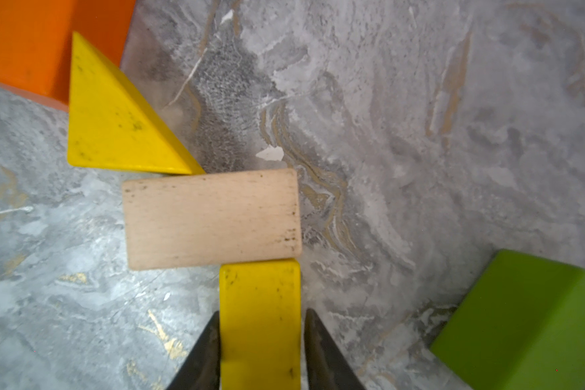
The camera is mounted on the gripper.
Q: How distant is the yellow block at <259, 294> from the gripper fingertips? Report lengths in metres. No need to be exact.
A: 0.03 m
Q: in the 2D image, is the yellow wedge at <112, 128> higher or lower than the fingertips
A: higher
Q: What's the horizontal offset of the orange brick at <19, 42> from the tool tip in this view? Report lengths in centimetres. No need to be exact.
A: left: 8 cm
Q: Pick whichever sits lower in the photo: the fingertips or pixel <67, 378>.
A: pixel <67, 378>
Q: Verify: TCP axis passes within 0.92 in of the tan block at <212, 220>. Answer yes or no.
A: no
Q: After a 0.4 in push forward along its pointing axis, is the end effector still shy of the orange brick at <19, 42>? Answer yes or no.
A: yes
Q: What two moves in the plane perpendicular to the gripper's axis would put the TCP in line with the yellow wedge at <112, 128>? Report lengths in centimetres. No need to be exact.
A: left: 5 cm / up: 7 cm
